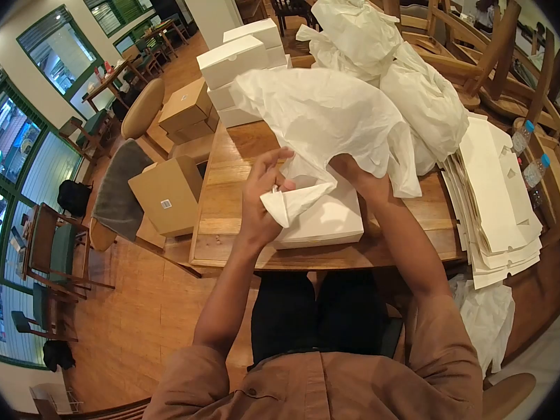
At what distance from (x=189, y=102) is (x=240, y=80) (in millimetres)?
726

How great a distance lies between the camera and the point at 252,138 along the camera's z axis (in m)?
0.565

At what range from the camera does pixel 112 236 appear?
1.979ft

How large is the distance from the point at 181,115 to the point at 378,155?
92.7cm

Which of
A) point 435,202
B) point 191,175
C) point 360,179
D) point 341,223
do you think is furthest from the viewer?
point 191,175

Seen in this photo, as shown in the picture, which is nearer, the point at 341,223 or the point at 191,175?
the point at 341,223

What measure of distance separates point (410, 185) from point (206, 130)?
948 millimetres

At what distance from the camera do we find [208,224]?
475mm

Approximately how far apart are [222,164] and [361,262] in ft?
1.350

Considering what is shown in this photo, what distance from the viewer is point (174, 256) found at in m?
0.869

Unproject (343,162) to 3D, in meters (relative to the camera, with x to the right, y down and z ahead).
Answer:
(0.095, -0.070, 0.309)

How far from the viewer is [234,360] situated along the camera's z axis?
3.287 feet

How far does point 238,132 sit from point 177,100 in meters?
0.631

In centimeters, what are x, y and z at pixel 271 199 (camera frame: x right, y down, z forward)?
(-1.0, -1.3, 25.6)

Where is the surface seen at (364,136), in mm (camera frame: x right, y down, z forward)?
(122, -105, 283)

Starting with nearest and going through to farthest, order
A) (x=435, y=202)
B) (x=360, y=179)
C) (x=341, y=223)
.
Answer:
(x=360, y=179), (x=341, y=223), (x=435, y=202)

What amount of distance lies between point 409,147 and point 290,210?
20.3cm

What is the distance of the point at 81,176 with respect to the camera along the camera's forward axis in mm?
1983

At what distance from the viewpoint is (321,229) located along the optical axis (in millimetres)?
347

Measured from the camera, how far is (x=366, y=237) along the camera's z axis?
1.284ft

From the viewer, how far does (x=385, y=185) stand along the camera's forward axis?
0.994 ft

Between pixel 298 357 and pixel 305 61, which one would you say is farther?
pixel 305 61
